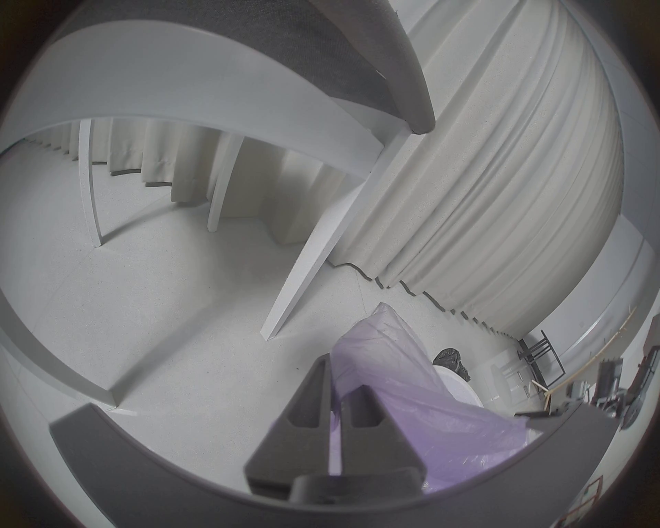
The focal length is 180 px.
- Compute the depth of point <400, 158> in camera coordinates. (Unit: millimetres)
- Around 445mm.
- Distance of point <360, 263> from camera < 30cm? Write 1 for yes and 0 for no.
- 0
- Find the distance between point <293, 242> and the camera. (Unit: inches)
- Roughly 26.1in from the viewpoint.
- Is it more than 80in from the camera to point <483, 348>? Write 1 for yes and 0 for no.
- 0
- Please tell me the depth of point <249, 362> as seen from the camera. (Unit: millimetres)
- Approximately 299mm.
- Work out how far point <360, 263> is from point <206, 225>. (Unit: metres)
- I'd say 0.573m.
